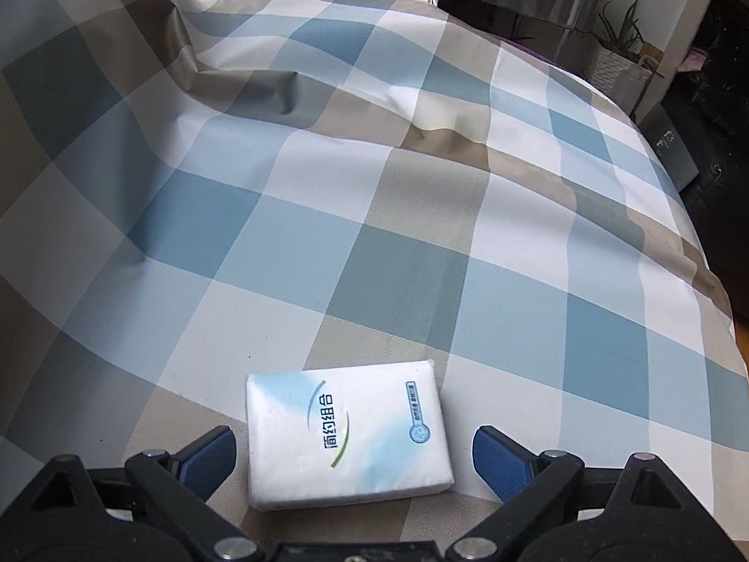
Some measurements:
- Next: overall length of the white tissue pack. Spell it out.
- Seventy-one millimetres.
